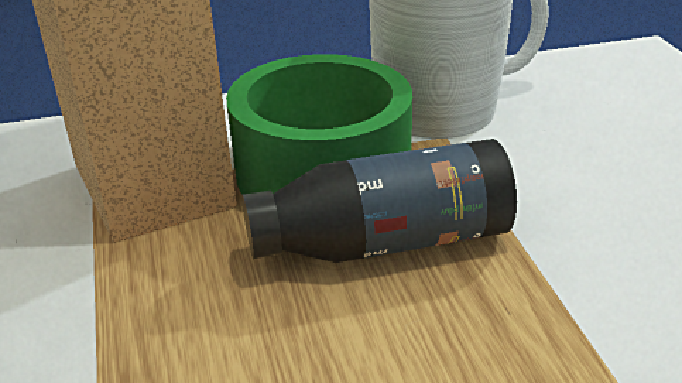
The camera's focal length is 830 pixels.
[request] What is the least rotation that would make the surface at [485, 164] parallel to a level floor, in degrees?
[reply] approx. 26°
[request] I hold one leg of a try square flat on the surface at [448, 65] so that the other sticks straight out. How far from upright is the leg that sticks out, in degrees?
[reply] approx. 88°
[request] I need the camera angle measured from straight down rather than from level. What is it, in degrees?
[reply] approx. 57°
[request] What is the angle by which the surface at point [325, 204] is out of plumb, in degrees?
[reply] approx. 42°
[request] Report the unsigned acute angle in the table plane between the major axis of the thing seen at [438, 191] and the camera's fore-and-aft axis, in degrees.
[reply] approx. 78°
